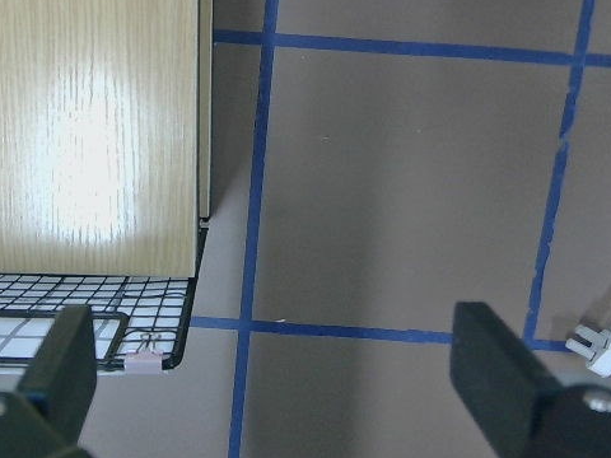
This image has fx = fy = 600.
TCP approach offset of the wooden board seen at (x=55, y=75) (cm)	25.7
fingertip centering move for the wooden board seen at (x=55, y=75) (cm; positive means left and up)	[13.5, 5.3]
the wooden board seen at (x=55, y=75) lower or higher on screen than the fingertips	higher
